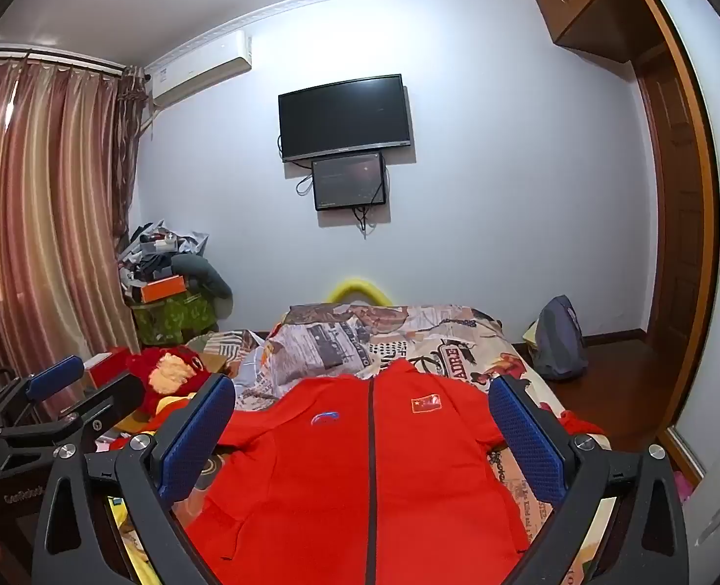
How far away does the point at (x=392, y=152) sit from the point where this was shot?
154.2 centimeters
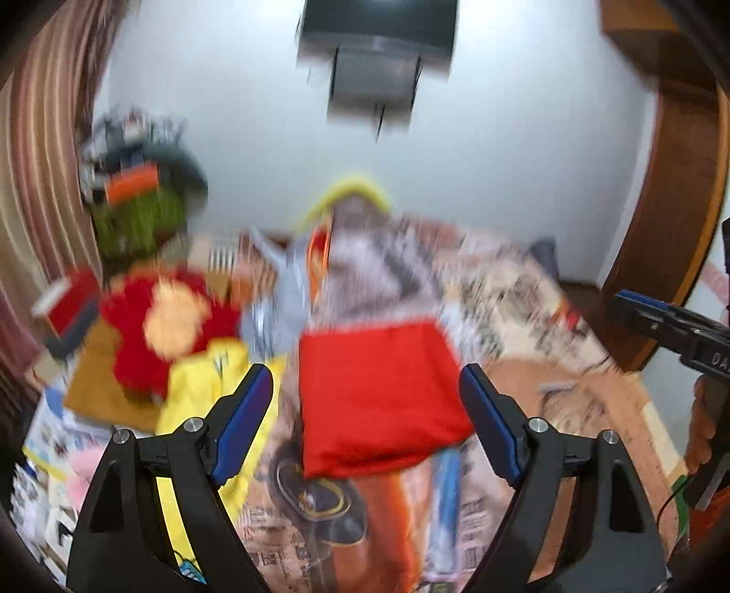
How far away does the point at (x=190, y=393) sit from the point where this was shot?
33.8 centimeters
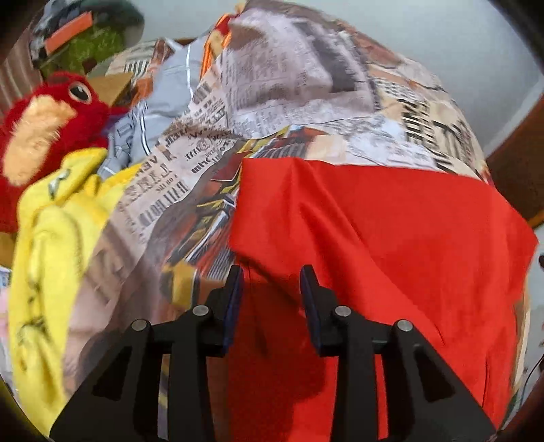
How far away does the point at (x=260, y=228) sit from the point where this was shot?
15.6 centimeters
